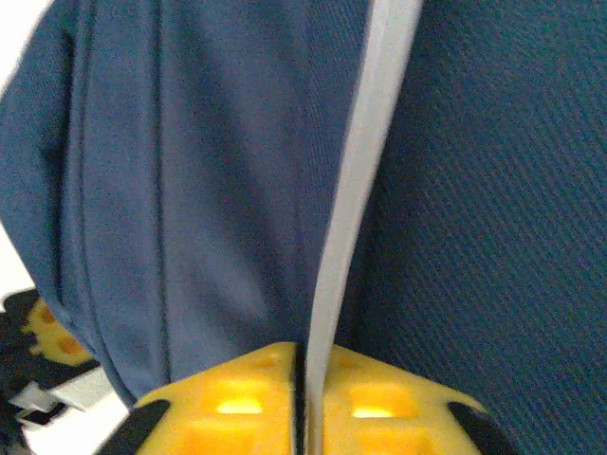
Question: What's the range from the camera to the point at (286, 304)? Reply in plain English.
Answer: Roughly 0.10 m from the viewpoint.

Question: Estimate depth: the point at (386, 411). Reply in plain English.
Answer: About 0.07 m from the camera.

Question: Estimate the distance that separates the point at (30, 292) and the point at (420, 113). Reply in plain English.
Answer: Roughly 0.19 m in a straight line.

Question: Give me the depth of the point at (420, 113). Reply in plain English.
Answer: The point at (420, 113) sits about 0.08 m away.

